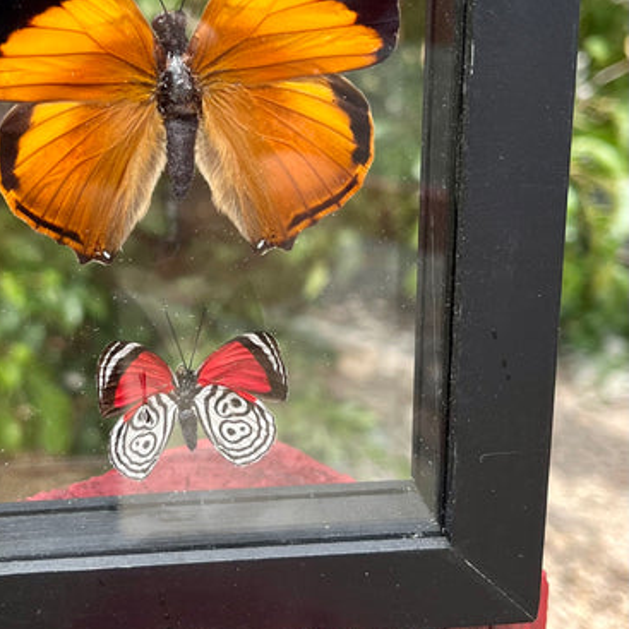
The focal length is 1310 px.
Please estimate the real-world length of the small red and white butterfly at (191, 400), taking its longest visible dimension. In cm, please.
3.7 cm end to end.
